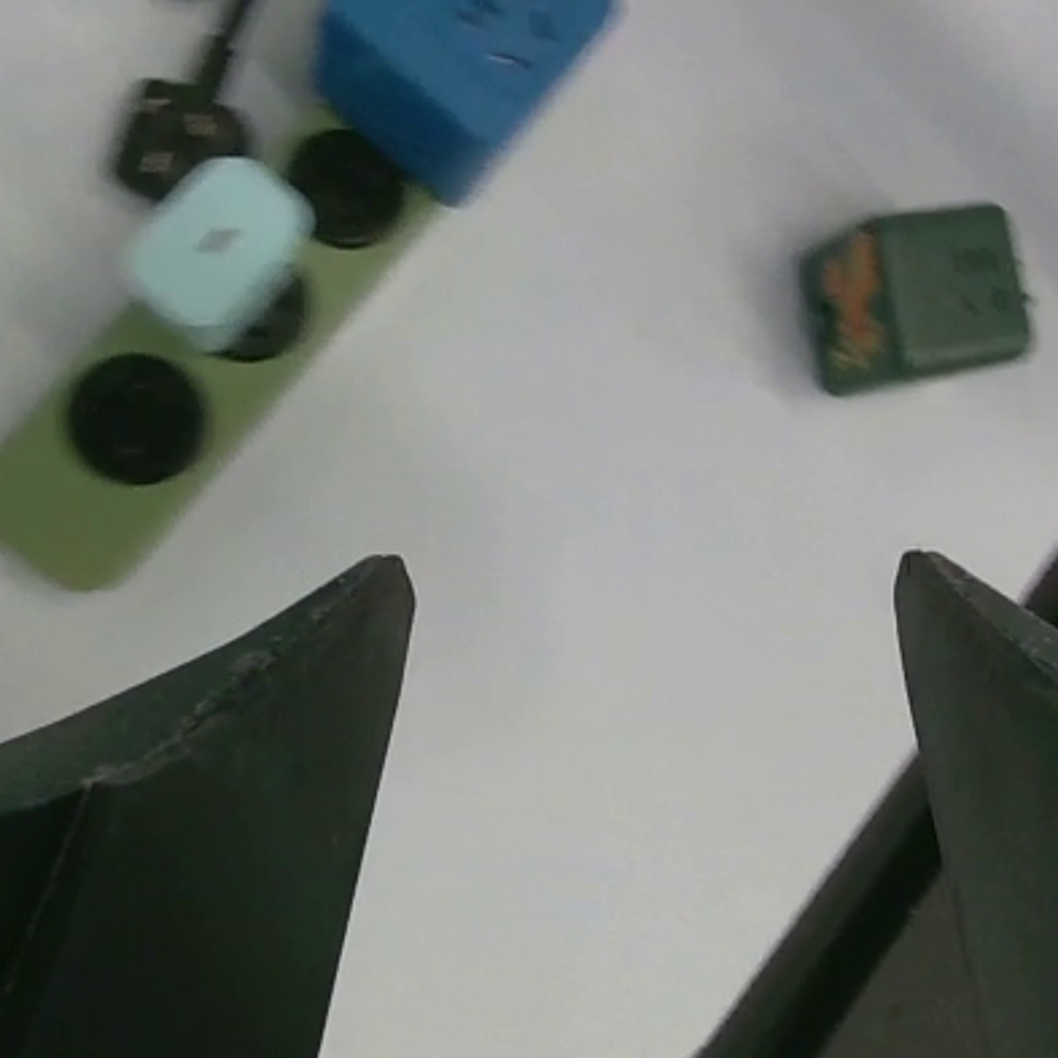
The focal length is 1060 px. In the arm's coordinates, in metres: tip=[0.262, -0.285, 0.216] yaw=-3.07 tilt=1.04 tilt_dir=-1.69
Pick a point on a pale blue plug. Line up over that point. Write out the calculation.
Pale blue plug: at (219, 243)
Where the gripper would land: (452, 589)
Offset right in the picture ≈ -0.070 m
Offset up in the picture ≈ 0.086 m
Picture right, in the arm's axes = (cos(yaw), sin(yaw)) = (cos(-3.07), sin(-3.07)) = (-0.997, -0.072)
Picture up, in the arm's axes = (-sin(yaw), cos(yaw)) = (0.072, -0.997)
Move = offset right × picture right + offset up × picture up = -0.070 × (-0.997, -0.072) + 0.086 × (0.072, -0.997) = (0.076, -0.081) m
Target = tip + move = (0.262, -0.285) + (0.076, -0.081) = (0.338, -0.366) m
Distance to move = √(0.076² + (-0.081)²) = 0.111 m
Lined up before the move (within 0.02 m)? 0.111 ≥ 0.02, so no
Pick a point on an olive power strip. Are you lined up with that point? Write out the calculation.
Olive power strip: at (47, 523)
Where the gripper would land: (452, 589)
Offset right in the picture ≈ -0.114 m
Offset up in the picture ≈ 0.018 m
Picture right, in the arm's axes = (cos(yaw), sin(yaw)) = (cos(-3.07), sin(-3.07)) = (-0.997, -0.072)
Picture up, in the arm's axes = (-sin(yaw), cos(yaw)) = (0.072, -0.997)
Move = offset right × picture right + offset up × picture up = -0.114 × (-0.997, -0.072) + 0.018 × (0.072, -0.997) = (0.115, -0.010) m
Target = tip + move = (0.262, -0.285) + (0.115, -0.010) = (0.377, -0.295) m
Distance to move = √(0.115² + (-0.010)²) = 0.115 m
Lined up (within 0.02 m)? 0.115 ≥ 0.02, so no
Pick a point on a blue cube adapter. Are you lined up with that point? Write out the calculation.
Blue cube adapter: at (461, 30)
Where the gripper would land: (452, 589)
Offset right in the picture ≈ -0.014 m
Offset up in the picture ≈ 0.142 m
Picture right, in the arm's axes = (cos(yaw), sin(yaw)) = (cos(-3.07), sin(-3.07)) = (-0.997, -0.072)
Picture up, in the arm's axes = (-sin(yaw), cos(yaw)) = (0.072, -0.997)
Move = offset right × picture right + offset up × picture up = -0.014 × (-0.997, -0.072) + 0.142 × (0.072, -0.997) = (0.024, -0.141) m
Target = tip + move = (0.262, -0.285) + (0.024, -0.141) = (0.286, -0.426) m
Distance to move = √(0.024² + (-0.141)²) = 0.143 m
Lined up (within 0.02 m)? 0.143 ≥ 0.02, so no
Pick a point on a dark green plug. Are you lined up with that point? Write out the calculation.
Dark green plug: at (916, 294)
Where the gripper would land: (452, 589)
Offset right in the picture ≈ 0.141 m
Offset up in the picture ≈ 0.096 m
Picture right, in the arm's axes = (cos(yaw), sin(yaw)) = (cos(-3.07), sin(-3.07)) = (-0.997, -0.072)
Picture up, in the arm's axes = (-sin(yaw), cos(yaw)) = (0.072, -0.997)
Move = offset right × picture right + offset up × picture up = 0.141 × (-0.997, -0.072) + 0.096 × (0.072, -0.997) = (-0.134, -0.106) m
Target = tip + move = (0.262, -0.285) + (-0.134, -0.106) = (0.128, -0.391) m
Distance to move = √((-0.134)² + (-0.106)²) = 0.171 m
Lined up (within 0.02 m)? 0.171 ≥ 0.02, so no
